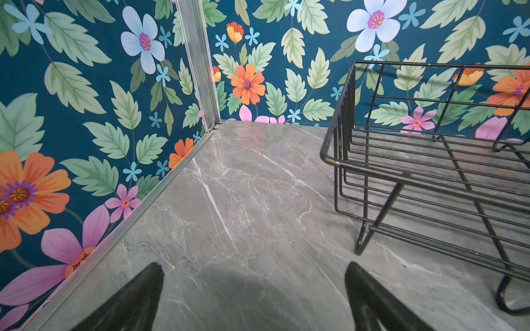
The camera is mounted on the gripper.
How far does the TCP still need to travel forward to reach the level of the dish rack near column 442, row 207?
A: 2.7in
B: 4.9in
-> B
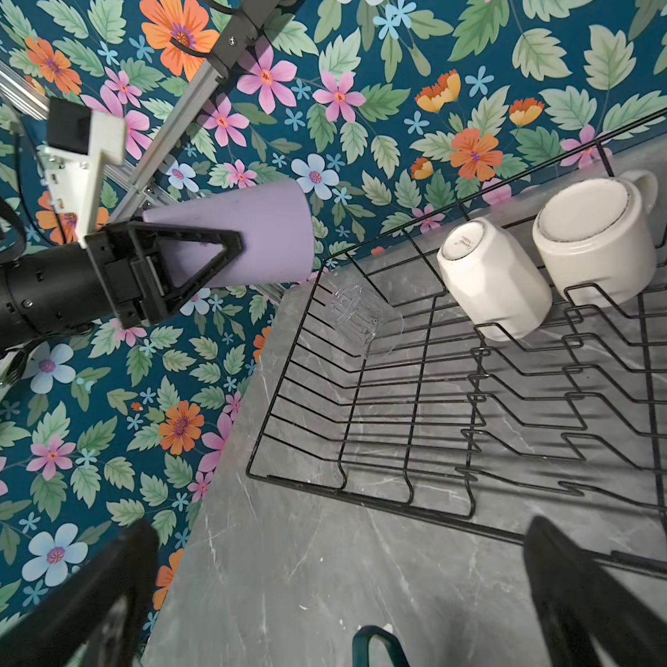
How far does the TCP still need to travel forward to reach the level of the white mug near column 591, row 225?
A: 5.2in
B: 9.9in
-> B
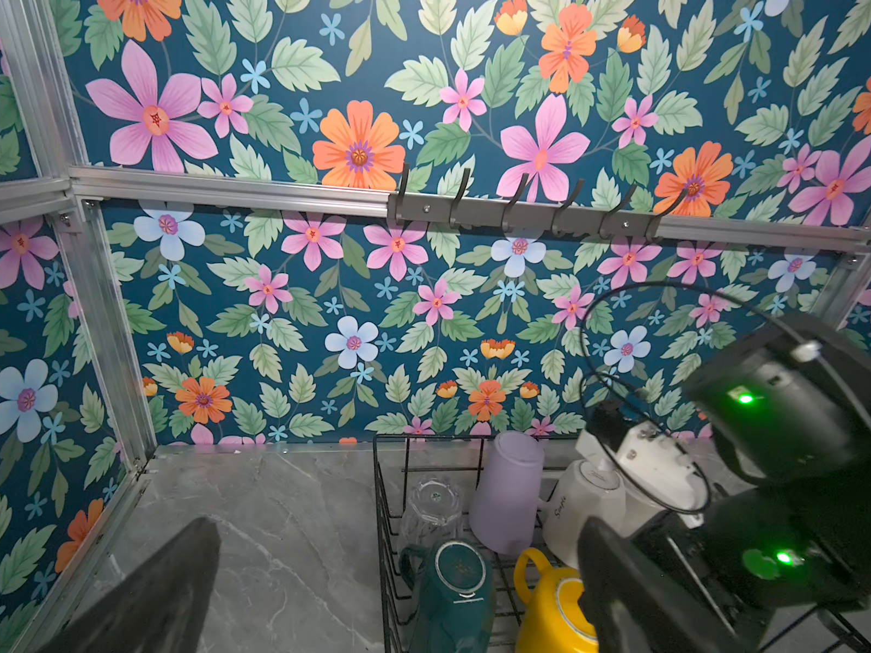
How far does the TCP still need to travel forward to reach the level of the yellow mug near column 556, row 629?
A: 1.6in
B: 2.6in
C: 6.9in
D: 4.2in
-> D
